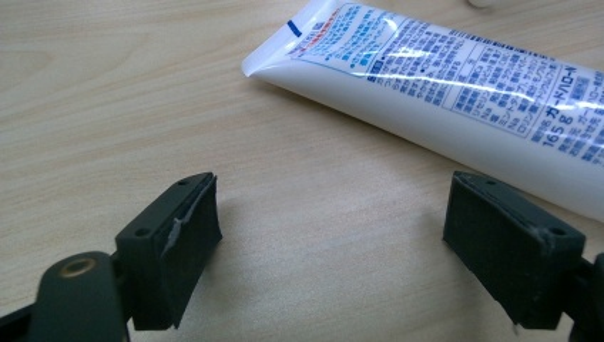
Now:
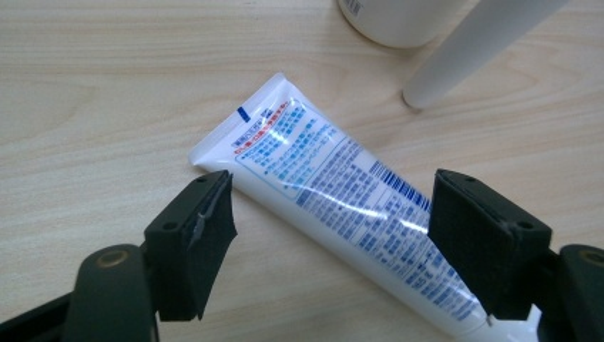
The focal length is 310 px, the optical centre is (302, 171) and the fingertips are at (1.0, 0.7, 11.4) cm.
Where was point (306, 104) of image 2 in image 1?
[360, 4]
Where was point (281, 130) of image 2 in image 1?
[336, 31]
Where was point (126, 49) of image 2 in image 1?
[175, 0]
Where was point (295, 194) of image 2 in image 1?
[365, 70]
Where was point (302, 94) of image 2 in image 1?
[354, 2]
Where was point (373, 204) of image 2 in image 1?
[464, 58]
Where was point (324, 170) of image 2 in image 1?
[393, 42]
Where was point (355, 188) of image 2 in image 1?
[436, 49]
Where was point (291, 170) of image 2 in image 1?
[355, 50]
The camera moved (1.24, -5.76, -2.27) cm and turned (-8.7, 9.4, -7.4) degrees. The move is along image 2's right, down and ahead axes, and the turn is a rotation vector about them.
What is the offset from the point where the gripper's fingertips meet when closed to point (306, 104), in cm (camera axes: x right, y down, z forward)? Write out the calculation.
Match in image 1: (360, 4)
Lens distortion: small
Corrected for the turn = (360, 4) rotated by (8.7, -9.4, 7.4) degrees = (337, -51)
Shift in y = -51 − 104 = -155 px
Pixels from centre = -51 − 171 = -222 px
Depth = (focal length × move down − pixels from centre × move ahead) / shift = (310 × (-5.76) − (-222) × (-2.27)) / (-155) = (-1785.6 − 503.94) / (-155) = -2289.54 / (-155) = 14.8 cm
Right of the camera = (x − centre x) × depth / focal length = (306 − 302) × 14.8 / 310 = 0.2 cm
Down from the camera = (y − centre y) × depth / focal length = (104 − 171) × 14.8 / 310 = -3.2 cm
From the fingertips = (right, down, depth) − fingertips = (0.2, -3.2, 14.8) − (1.0, 0.7, 11.4) = (-0.8, -3.9, 3.4) cm
Between the fingers? no
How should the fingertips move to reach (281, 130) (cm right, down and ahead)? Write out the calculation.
Match in image 1: (336, 31)
Lens distortion: small
Corrected for the turn = (336, 31) rotated by (8.7, -9.4, 7.4) degrees = (308, -26)
Shift in y = -26 − 130 = -156 px
Pixels from centre = -26 − 171 = -197 px
Depth = (focal length × move down − pixels from centre × move ahead) / shift = (310 × (-5.76) − (-197) × (-2.27)) / (-156) = (-1785.6 − 447.19) / (-156) = -2232.79 / (-156) = 14.3 cm
Right of the camera = (x − centre x) × depth / focal length = (281 − 302) × 14.3 / 310 = -1.0 cm
Down from the camera = (y − centre y) × depth / focal length = (130 − 171) × 14.3 / 310 = -1.9 cm
From the fingertips = (right, down, depth) − fingertips = (-1.0, -1.9, 14.3) − (1.0, 0.7, 11.4) = (-2.0, -2.6, 2.9) cm
Between the fingers? no
